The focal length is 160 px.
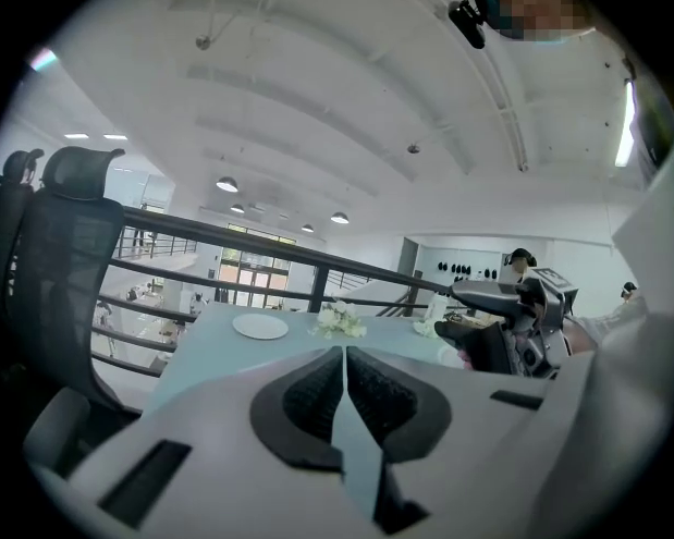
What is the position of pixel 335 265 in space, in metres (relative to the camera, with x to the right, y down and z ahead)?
(-0.006, -0.023, 0.851)

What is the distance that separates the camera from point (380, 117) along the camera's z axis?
7.374ft

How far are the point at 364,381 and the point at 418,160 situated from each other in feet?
13.996

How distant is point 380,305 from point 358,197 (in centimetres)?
485.1

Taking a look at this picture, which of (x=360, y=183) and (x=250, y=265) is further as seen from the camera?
(x=250, y=265)

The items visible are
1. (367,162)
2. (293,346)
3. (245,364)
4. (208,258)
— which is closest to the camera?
(245,364)

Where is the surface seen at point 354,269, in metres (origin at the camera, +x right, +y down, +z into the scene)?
(0.097, 0.000, 0.911)

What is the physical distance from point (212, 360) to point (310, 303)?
0.612 meters

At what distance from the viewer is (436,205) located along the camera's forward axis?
322.3cm

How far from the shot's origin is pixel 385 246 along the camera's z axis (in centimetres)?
459.0

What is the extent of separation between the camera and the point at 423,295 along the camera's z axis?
4161mm

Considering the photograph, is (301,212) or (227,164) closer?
(227,164)

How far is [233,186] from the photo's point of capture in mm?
3067

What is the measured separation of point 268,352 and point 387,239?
4.705 m

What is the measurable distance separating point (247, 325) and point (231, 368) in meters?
0.178

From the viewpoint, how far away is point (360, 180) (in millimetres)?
4298

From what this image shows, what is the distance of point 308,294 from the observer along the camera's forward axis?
32.83 inches

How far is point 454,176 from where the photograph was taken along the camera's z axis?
113.22 inches

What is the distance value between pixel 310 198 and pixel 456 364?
5929mm

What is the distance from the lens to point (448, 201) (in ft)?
9.803

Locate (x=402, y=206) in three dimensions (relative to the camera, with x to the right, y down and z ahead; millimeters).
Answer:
(1745, -1695, 4043)

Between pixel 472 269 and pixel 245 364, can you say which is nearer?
pixel 245 364

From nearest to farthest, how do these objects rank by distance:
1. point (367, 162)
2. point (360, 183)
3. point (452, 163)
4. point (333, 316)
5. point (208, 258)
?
point (333, 316) → point (452, 163) → point (367, 162) → point (360, 183) → point (208, 258)
